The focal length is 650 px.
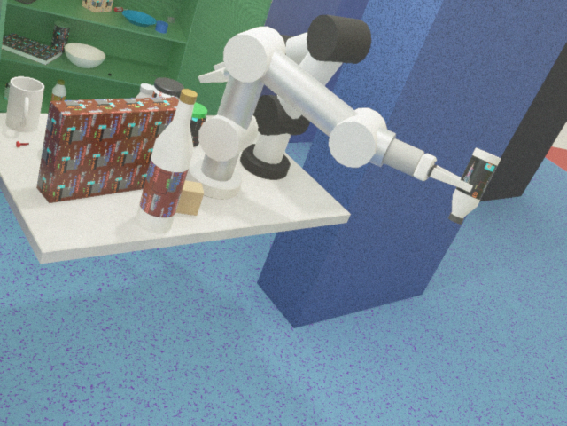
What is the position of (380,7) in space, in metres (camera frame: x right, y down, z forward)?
(0.309, -0.653, 2.057)

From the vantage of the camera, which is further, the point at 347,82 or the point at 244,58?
the point at 347,82

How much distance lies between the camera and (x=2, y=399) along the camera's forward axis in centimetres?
185.1

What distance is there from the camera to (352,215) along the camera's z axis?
2281 mm

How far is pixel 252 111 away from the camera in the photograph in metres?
1.441

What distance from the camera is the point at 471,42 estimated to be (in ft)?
6.809

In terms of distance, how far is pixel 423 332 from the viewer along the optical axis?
2795 mm

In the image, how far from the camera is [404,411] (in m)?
2.353

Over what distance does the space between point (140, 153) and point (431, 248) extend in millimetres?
1739

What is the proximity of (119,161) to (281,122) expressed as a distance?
0.431 m

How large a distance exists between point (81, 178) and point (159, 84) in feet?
1.248

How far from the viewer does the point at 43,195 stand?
4.256ft

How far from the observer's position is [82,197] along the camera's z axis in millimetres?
1336

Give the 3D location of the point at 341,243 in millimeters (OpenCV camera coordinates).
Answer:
(211, 111, 2354)

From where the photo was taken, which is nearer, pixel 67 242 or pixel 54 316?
pixel 67 242

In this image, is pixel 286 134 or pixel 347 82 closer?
pixel 286 134

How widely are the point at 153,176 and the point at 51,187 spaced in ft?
0.666

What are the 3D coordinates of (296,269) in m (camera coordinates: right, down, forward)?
(0.049, 0.216, 2.486)

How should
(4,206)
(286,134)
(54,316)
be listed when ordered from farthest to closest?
1. (4,206)
2. (54,316)
3. (286,134)

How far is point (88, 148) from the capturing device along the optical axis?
1.271m

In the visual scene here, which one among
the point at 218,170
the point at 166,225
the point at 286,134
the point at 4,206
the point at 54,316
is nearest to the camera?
the point at 166,225

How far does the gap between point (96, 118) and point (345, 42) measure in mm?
560

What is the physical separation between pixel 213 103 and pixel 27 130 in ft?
4.176
